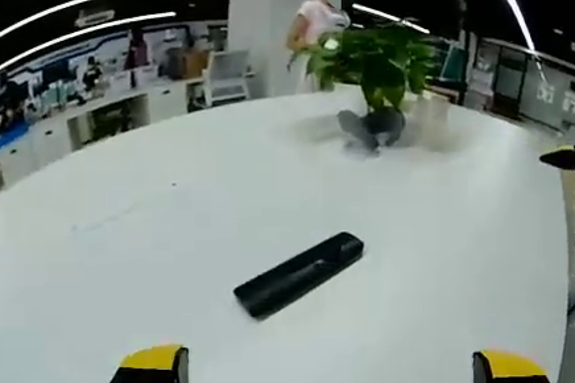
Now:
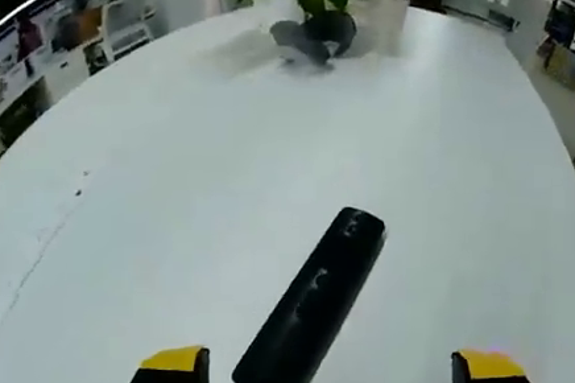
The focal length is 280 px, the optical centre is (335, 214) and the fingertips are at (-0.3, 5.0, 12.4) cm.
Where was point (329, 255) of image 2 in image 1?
[324, 252]
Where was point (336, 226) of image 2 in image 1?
[335, 240]
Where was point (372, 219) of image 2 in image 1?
[357, 241]
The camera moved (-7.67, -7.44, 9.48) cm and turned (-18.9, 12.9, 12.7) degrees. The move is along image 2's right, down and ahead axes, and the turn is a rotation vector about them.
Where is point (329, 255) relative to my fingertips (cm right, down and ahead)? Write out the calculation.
In image 1: (324, 252)
Lens distortion: small
Without the rotation = (324, 252) rotated by (18.9, -12.9, -12.7) degrees = (257, 168)
Shift in y = 168 - 255 = -87 px
Pixels from centre = 168 - 214 = -46 px
Depth = (focal length * move down - pixels from centre * move ahead) / shift = (280 * (-7.44) - (-46) * 9.48) / (-87) = (-2083.2 - (-436.08)) / (-87) = -1647.12 / (-87) = 18.9 cm
Right of the camera = (x - centre x) * depth / focal length = (329 - 335) * 18.9 / 280 = -0.4 cm
Down from the camera = (y - centre y) * depth / focal length = (255 - 214) * 18.9 / 280 = 2.8 cm
Offset = (right, down, depth) - fingertips = (-0.4, 2.8, 18.9) - (-0.3, 5.0, 12.4) = (-0.1, -2.2, 6.5) cm
Between the fingers? no
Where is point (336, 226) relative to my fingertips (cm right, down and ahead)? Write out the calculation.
In image 1: (335, 240)
Lens distortion: small
Without the rotation = (335, 240) rotated by (18.9, -12.9, -12.7) degrees = (265, 153)
Shift in y = 153 - 226 = -73 px
Pixels from centre = 153 - 214 = -61 px
Depth = (focal length * move down - pixels from centre * move ahead) / shift = (280 * (-7.44) - (-61) * 9.48) / (-73) = (-2083.2 - (-578.28)) / (-73) = -1504.92 / (-73) = 20.6 cm
Right of the camera = (x - centre x) * depth / focal length = (336 - 335) * 20.6 / 280 = 0.1 cm
Down from the camera = (y - centre y) * depth / focal length = (226 - 214) * 20.6 / 280 = 0.9 cm
Offset = (right, down, depth) - fingertips = (0.1, 0.9, 20.6) - (-0.3, 5.0, 12.4) = (0.4, -4.1, 8.2) cm
Between the fingers? no
